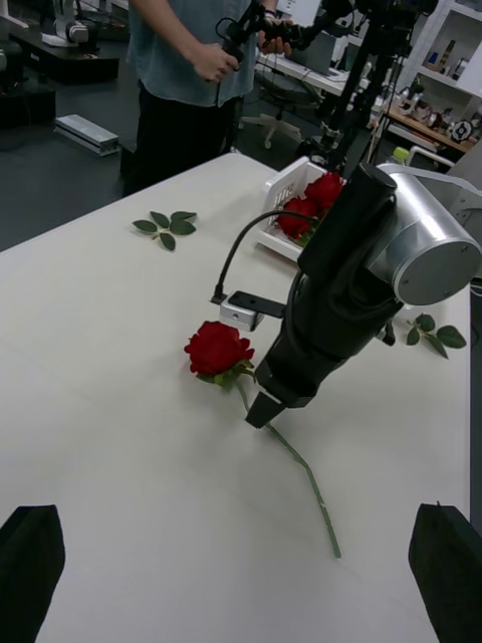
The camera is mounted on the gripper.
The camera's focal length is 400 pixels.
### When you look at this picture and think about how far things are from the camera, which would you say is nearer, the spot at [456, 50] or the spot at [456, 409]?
spot at [456, 409]

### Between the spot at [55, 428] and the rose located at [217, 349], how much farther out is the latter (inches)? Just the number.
2.9

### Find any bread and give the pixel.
no bread visible

